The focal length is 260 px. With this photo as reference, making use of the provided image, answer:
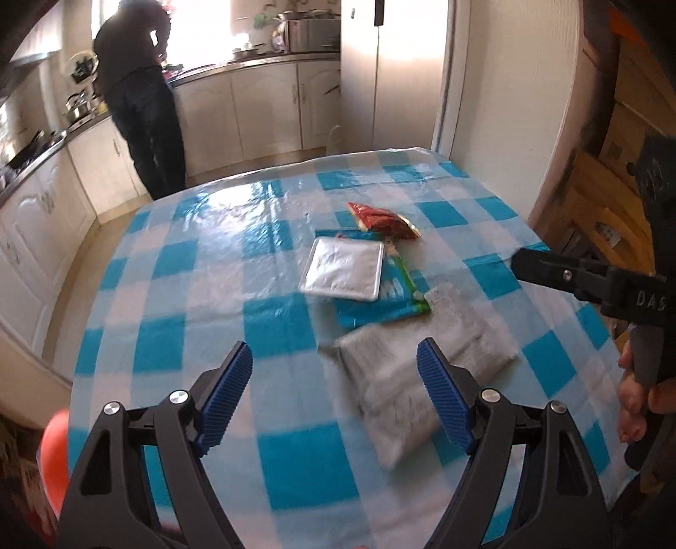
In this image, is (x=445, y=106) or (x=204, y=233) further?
(x=445, y=106)

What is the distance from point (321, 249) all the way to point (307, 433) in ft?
0.485

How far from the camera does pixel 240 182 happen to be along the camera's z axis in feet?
1.201

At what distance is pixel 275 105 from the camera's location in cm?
132.8

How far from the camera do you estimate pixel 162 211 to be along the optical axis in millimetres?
326

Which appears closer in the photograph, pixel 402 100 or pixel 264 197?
pixel 264 197

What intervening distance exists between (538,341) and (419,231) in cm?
17.8

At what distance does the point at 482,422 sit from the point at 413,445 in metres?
0.085

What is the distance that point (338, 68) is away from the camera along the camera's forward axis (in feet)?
4.074

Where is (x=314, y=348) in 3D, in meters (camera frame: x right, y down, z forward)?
(-0.015, 0.054, 0.187)

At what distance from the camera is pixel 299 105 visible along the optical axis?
4.504ft

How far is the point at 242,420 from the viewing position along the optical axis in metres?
0.147

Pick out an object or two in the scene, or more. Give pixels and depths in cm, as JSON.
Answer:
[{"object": "blue-and-green wrapper", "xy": [397, 296], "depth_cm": 20.1}, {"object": "red snack packet", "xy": [382, 220], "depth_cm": 24.9}, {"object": "grey mailer bag", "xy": [394, 377], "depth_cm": 14.9}, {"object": "silver foil pouch", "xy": [344, 270], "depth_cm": 20.8}, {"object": "blue-checked tablecloth", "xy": [199, 296], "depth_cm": 22.0}]

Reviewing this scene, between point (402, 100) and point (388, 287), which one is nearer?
point (388, 287)

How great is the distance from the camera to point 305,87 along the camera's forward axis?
128.9 centimetres

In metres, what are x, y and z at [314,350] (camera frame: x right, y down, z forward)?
(-0.015, 0.055, 0.186)

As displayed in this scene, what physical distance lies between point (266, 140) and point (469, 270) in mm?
1630

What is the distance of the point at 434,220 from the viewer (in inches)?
11.77
